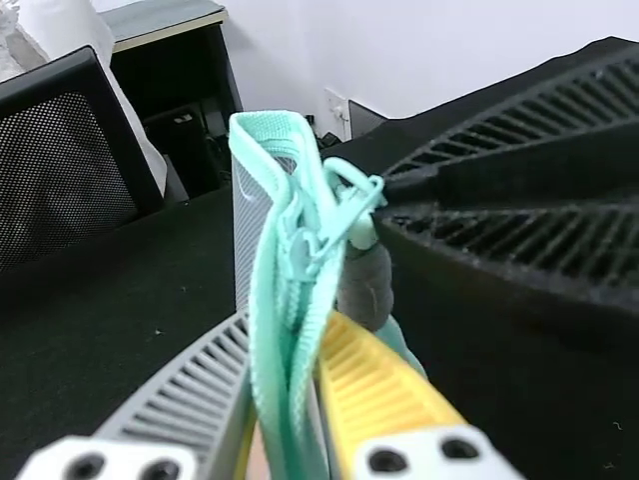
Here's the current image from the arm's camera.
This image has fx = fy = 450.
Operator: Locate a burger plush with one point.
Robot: This photo doesn't show any burger plush.
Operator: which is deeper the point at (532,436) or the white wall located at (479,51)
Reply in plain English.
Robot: The farther one is the white wall located at (479,51).
